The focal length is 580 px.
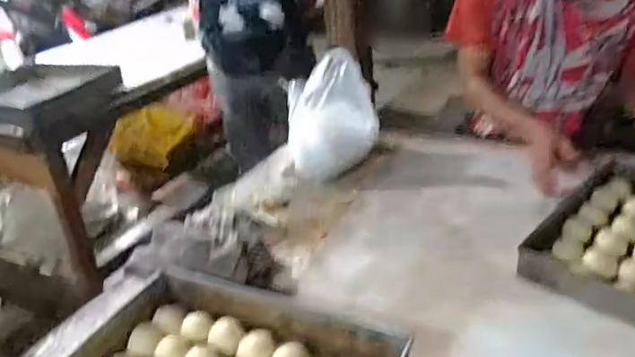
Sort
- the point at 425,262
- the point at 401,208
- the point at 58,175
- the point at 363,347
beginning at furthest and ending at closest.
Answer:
the point at 58,175, the point at 401,208, the point at 425,262, the point at 363,347

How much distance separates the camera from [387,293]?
97.8cm

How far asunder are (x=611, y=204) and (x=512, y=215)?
180mm

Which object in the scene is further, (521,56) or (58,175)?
(58,175)

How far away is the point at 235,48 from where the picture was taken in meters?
2.041

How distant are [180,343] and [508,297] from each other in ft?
1.730

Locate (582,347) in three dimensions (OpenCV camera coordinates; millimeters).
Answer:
(366, 234, 799)

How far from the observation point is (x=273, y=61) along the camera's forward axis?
81.76 inches

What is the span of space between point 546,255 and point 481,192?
30.2 centimetres

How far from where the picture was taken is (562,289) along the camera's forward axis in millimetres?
942

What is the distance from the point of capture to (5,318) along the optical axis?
2476mm

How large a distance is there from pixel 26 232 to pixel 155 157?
73.5 centimetres

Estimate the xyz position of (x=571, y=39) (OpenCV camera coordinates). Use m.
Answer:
(0.557, -0.306, 1.268)

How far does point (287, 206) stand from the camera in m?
1.252

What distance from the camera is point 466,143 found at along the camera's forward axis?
4.740 ft

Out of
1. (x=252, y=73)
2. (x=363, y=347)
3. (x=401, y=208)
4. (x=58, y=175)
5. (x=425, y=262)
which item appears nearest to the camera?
(x=363, y=347)

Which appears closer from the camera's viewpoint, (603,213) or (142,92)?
(603,213)

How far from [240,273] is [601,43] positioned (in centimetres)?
92.7

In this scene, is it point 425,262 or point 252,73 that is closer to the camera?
point 425,262

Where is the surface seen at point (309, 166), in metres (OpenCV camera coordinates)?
(-0.018, -0.028, 1.353)

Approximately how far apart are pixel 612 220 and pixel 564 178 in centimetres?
11.4

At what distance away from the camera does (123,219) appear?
2406 millimetres

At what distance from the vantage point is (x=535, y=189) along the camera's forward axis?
1200mm
